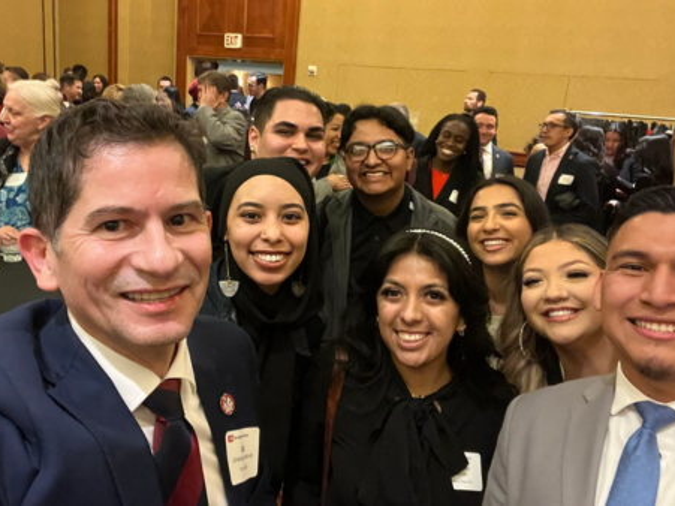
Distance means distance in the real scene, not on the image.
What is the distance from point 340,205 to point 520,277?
103cm

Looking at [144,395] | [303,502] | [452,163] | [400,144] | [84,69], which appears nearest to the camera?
[144,395]

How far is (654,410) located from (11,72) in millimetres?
8041

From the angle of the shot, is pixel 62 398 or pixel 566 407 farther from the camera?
pixel 566 407

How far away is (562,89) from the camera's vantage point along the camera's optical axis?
9.78 metres

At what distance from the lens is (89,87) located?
7.80 metres

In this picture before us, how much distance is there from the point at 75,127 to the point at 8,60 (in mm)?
11067

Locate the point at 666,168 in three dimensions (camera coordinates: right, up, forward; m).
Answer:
(3.26, 0.84, 6.07)

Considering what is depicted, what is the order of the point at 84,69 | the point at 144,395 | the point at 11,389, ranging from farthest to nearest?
the point at 84,69, the point at 144,395, the point at 11,389

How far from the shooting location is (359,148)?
9.01 ft

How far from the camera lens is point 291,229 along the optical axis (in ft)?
6.57

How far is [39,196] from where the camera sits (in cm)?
99

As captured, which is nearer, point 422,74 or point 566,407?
point 566,407

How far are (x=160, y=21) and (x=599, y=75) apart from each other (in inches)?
309

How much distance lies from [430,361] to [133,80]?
424 inches

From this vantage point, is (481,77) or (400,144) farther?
(481,77)

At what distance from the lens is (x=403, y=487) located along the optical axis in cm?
168

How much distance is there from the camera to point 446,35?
10.1 meters

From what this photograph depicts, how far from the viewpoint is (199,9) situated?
36.8ft

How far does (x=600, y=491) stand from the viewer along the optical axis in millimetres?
1316

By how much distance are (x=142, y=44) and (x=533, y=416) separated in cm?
1127

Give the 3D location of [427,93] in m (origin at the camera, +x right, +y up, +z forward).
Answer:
(1.55, 2.77, 10.38)

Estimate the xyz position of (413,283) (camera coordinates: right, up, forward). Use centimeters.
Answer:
(23, -9, 184)
